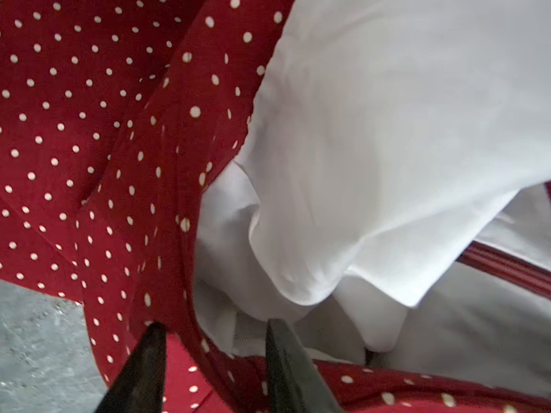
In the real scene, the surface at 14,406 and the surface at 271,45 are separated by 26.5cm, point to point.
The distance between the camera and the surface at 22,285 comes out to 16.3cm.
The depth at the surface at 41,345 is 19.2cm.
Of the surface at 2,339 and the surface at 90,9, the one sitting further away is the surface at 2,339.
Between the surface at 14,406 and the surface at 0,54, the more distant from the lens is the surface at 14,406.
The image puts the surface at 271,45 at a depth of 11.1cm.
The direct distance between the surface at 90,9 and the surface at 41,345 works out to 19.4cm.
